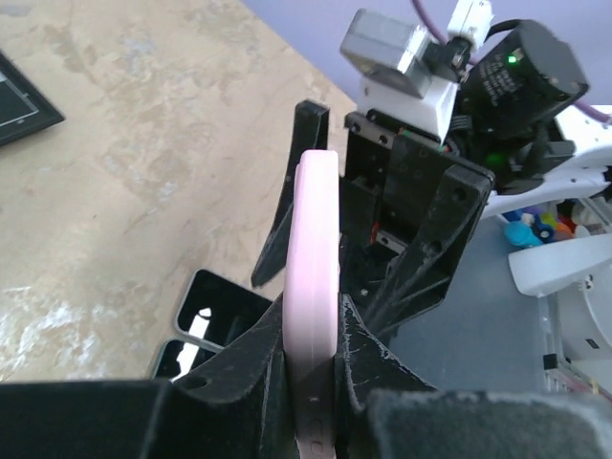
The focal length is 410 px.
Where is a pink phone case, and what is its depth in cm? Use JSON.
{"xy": [311, 267], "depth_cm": 10.4}
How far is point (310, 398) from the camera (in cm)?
10.1
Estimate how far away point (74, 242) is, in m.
0.367
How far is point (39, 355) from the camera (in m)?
0.321
